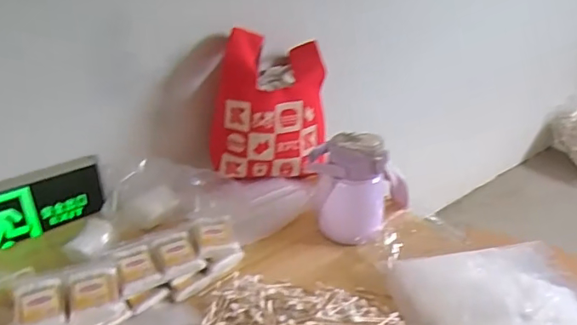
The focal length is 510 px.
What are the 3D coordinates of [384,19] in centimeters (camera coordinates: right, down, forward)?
(38.1, -57.1, 202.3)

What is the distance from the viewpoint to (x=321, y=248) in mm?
823

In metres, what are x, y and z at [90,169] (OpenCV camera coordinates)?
(-0.338, 0.012, 0.868)

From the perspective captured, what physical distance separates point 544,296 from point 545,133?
1508 millimetres

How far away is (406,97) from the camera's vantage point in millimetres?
2085

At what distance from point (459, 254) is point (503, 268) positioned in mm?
63

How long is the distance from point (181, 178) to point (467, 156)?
4.925 ft

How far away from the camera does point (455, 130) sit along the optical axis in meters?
2.058

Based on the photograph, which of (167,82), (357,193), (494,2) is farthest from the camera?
(494,2)

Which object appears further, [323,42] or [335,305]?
[323,42]

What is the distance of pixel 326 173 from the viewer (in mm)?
796

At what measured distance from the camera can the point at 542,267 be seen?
747mm

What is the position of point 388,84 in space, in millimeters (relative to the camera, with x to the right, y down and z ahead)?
(411, -320, 2087)

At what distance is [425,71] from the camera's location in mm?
2050

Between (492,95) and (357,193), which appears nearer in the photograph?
(357,193)

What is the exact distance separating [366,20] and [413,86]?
32.5cm

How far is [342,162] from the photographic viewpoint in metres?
0.770

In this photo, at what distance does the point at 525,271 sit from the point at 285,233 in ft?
1.198

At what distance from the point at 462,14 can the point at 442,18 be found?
0.240 ft

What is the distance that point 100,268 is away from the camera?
684mm

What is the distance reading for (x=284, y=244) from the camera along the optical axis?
82.5cm

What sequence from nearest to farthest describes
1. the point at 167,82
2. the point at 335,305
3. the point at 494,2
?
the point at 335,305 → the point at 167,82 → the point at 494,2

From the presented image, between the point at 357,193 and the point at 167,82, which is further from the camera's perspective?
the point at 167,82
